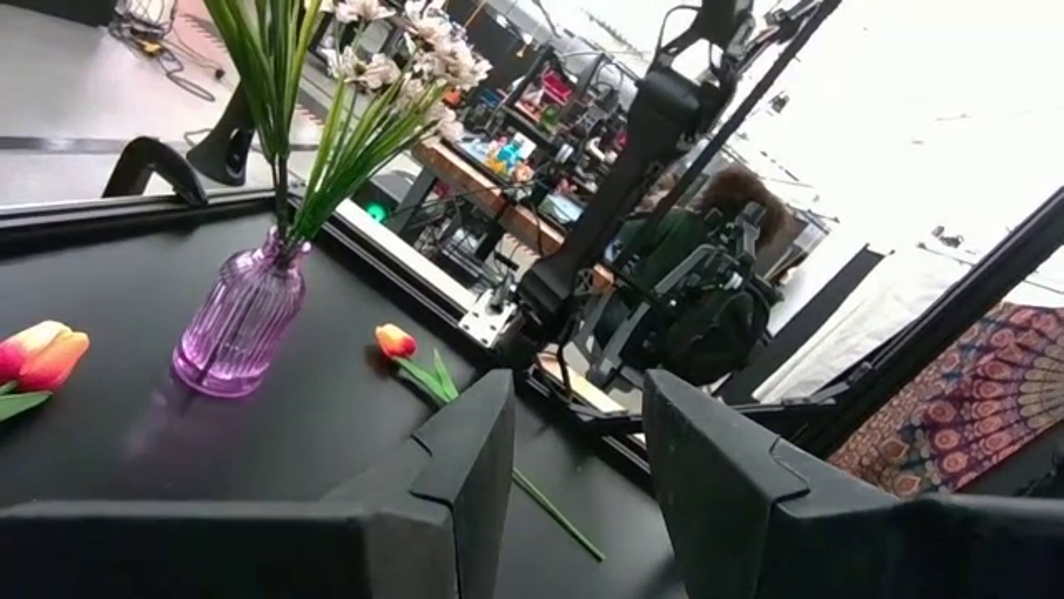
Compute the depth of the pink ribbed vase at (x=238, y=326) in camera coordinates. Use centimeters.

Approximately 37.6 cm.

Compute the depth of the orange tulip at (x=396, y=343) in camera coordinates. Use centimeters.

Approximately 56.3 cm.

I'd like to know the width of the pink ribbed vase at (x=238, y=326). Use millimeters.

Approximately 57 mm.

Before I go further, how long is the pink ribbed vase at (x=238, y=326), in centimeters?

Approximately 12.4 cm.

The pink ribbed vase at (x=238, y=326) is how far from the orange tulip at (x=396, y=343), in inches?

Approximately 7.8 in.

